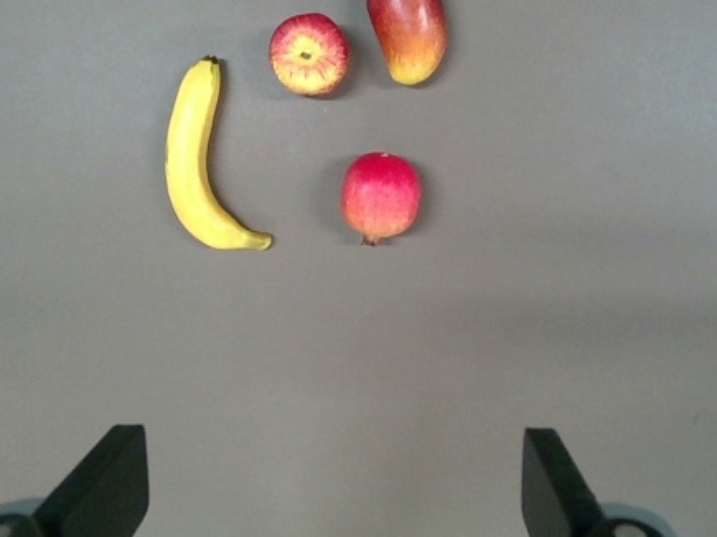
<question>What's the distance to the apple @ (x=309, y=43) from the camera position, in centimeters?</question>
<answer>56</answer>
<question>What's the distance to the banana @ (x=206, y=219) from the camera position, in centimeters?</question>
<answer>61</answer>
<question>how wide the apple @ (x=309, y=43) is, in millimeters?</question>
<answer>70</answer>
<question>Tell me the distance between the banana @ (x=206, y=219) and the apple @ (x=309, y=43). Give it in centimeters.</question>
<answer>19</answer>
